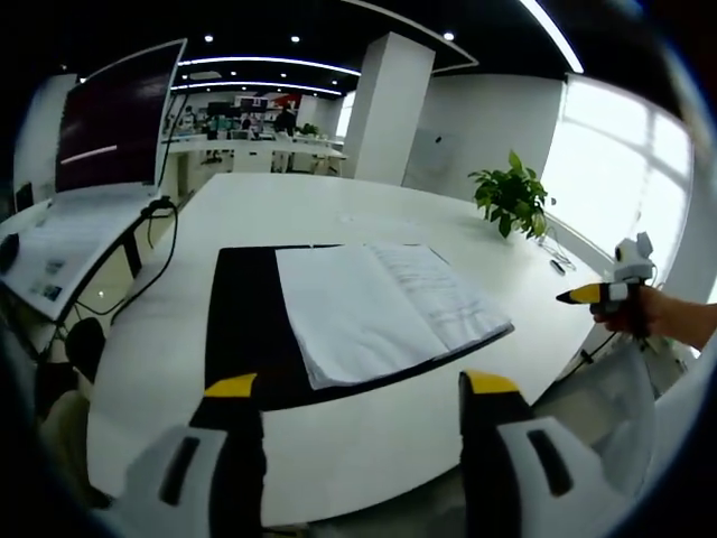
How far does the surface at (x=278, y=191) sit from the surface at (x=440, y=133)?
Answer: 331.2 centimeters
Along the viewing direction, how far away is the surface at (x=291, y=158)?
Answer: 433.4 centimeters
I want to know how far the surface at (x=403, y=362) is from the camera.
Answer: 26.8 centimeters
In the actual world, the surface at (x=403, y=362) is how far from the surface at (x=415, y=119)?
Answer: 323.1 centimeters
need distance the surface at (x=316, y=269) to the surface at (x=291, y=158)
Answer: 473.5 centimeters
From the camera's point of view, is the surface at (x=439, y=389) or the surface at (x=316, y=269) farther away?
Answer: the surface at (x=316, y=269)
